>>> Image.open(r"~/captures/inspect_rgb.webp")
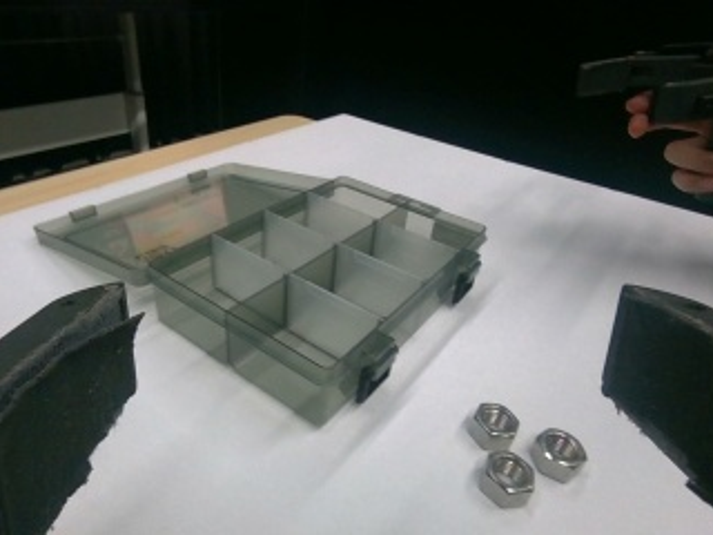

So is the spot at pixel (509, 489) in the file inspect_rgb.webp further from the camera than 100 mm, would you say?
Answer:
yes
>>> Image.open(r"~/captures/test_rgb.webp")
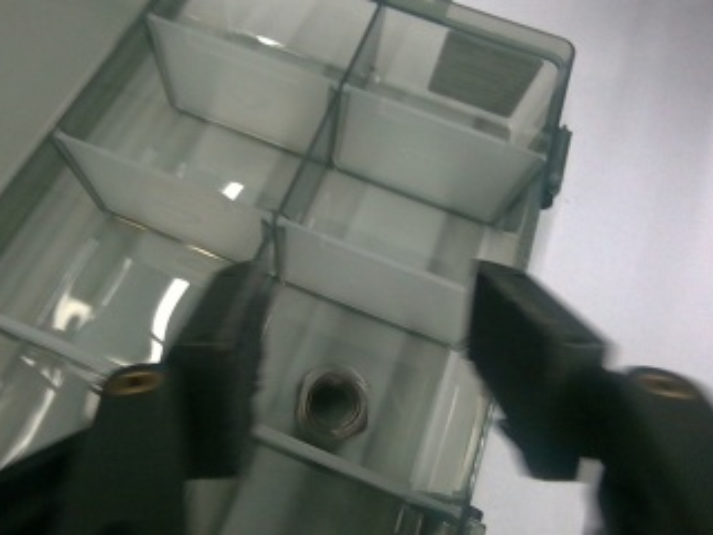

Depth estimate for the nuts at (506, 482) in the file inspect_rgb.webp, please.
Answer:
226 mm
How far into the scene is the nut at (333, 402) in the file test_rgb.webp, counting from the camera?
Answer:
144 mm
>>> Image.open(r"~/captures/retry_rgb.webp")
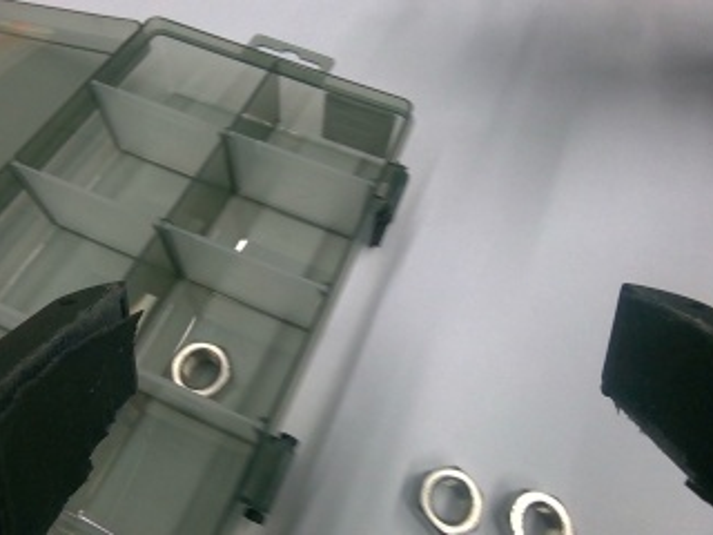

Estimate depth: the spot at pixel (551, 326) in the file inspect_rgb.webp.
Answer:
337 mm
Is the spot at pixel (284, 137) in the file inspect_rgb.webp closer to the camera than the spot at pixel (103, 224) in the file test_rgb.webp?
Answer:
no
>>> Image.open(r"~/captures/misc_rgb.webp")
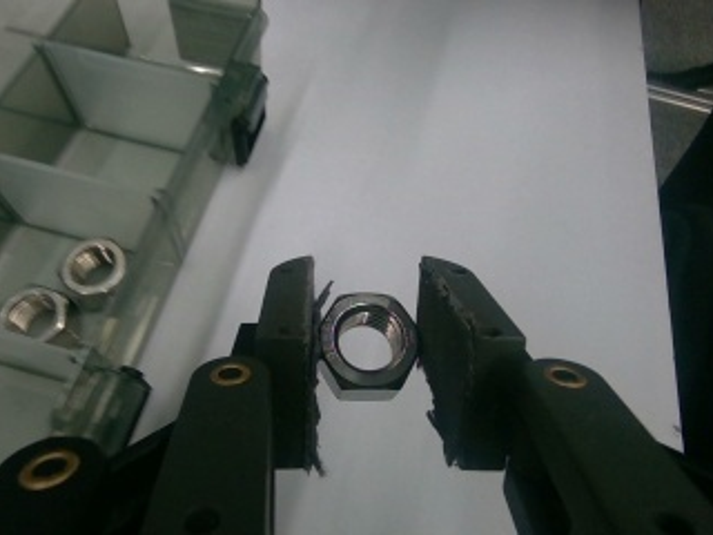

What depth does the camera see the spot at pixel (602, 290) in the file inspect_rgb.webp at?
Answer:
386 mm
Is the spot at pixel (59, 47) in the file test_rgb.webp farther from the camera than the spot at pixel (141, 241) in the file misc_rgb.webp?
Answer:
yes
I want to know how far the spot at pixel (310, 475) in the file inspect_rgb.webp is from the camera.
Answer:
217 mm
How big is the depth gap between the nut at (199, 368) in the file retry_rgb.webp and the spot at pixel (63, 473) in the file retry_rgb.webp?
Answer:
117 mm
